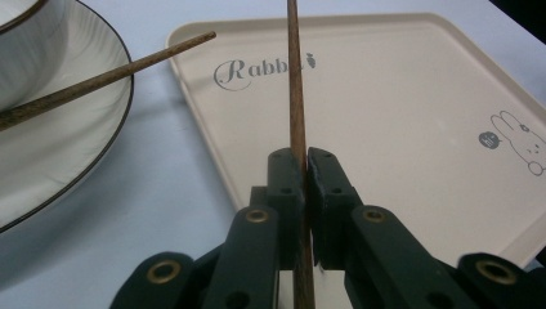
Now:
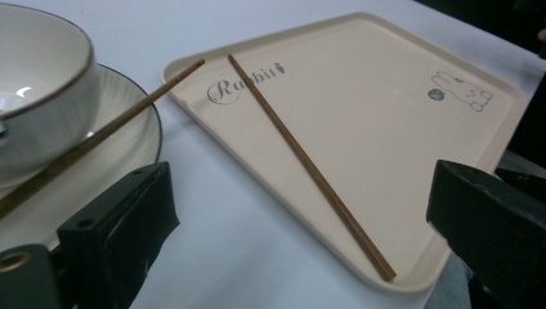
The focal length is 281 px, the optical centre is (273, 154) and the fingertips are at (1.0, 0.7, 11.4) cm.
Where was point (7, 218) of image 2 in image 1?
out of view
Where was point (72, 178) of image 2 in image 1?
[19, 137]
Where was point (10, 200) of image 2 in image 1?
out of view
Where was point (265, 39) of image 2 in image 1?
[306, 21]
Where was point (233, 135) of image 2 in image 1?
[224, 131]
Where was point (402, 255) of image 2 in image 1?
out of view
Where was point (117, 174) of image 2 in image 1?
[70, 147]
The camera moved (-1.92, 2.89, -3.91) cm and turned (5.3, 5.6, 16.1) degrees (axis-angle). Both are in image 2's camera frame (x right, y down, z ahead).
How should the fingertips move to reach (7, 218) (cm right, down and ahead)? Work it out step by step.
Same point in image 1: out of view, so can't triangulate
Depth ≈ 14.7 cm
Right of the camera ≈ -14.1 cm
Down from the camera ≈ 3.4 cm
Offset = (right, down, depth) - fingertips = (-14.1, 3.4, 14.7) - (1.0, 0.7, 11.4) = (-15.1, 2.7, 3.3) cm
Would closing now pinch that exact spot? no
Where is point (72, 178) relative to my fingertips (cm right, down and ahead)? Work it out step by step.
Same point in image 1: (19, 137)
Lens distortion: small
Corrected for the turn = (19, 137) rotated by (-5.3, -5.6, -16.1) degrees = (-29, 246)
Shift in x = -29 - 72 = -101 px
Pixels from centre = -29 - 273 = -302 px
Depth = (focal length * move right - pixels from centre * move ahead) / shift = (281 * (-1.92) - (-302) * (-3.91)) / (-101) = (-539.52 - 1180.82) / (-101) = -1720.34 / (-101) = 17.0 cm
Right of the camera = (x - centre x) * depth / focal length = (72 - 273) * 17.0 / 281 = -12.2 cm
Down from the camera = (y - centre y) * depth / focal length = (178 - 154) * 17.0 / 281 = 1.5 cm
Offset = (right, down, depth) - fingertips = (-12.2, 1.5, 17.0) - (1.0, 0.7, 11.4) = (-13.2, 0.8, 5.6) cm
Would closing now pinch that exact spot? no
